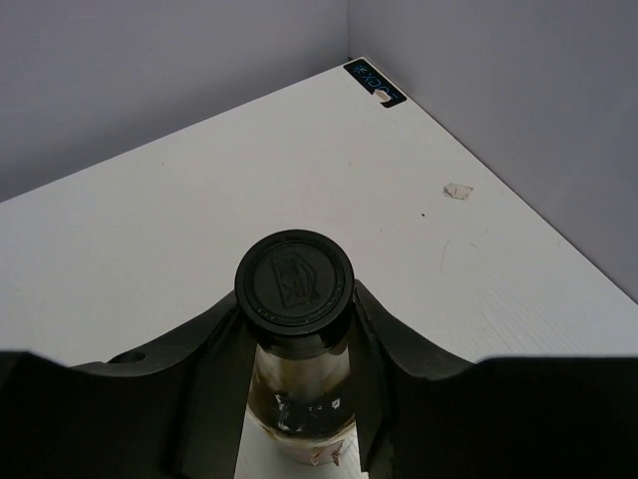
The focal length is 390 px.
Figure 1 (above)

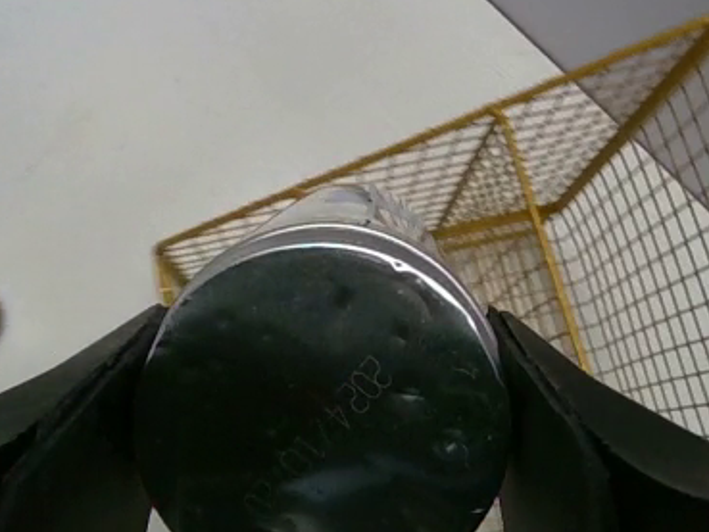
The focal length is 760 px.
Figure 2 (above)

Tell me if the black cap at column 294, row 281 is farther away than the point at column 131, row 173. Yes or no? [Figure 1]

No.

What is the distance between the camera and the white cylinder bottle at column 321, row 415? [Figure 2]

11.1 cm.

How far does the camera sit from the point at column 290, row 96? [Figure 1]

53.1 cm.

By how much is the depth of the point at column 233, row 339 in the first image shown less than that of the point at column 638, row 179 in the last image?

38.6 cm.

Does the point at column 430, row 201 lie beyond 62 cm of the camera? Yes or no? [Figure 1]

No.

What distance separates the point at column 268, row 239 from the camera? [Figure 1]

12.5 cm.

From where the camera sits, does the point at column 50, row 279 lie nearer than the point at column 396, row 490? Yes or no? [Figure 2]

No.

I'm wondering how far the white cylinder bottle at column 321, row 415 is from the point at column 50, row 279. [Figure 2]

39.5 cm.

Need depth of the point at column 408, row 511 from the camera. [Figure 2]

11.3 cm.

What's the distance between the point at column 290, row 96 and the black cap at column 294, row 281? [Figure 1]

46.9 cm.

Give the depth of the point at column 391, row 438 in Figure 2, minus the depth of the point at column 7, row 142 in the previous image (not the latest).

-34.4 cm.

